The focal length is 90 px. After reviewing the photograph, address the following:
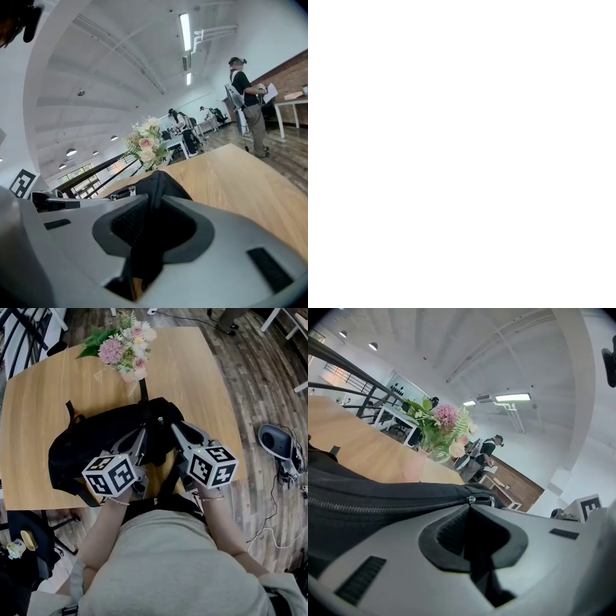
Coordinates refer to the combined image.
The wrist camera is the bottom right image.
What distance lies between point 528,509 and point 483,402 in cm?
386.9

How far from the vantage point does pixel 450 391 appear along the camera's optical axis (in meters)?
4.572

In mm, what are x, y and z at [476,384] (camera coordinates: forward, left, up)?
(3080, -579, 3292)

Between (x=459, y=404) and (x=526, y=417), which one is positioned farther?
(x=459, y=404)

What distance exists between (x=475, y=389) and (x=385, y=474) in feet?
15.336

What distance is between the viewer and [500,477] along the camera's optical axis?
295.4 cm

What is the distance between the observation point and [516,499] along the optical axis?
6.505 feet

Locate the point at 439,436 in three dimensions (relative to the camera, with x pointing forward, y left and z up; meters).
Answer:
(0.241, 0.062, 0.070)

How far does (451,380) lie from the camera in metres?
3.784

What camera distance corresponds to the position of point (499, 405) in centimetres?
249.2

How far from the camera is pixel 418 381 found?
12.134 feet

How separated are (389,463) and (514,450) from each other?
3.384 meters

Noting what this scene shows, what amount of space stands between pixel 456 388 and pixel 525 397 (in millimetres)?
4240

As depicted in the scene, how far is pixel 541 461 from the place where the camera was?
6.964 ft

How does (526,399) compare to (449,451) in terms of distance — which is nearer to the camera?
(449,451)

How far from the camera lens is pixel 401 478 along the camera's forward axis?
302 millimetres

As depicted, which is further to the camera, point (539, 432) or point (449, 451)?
point (539, 432)

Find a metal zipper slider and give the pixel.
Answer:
[473, 499]
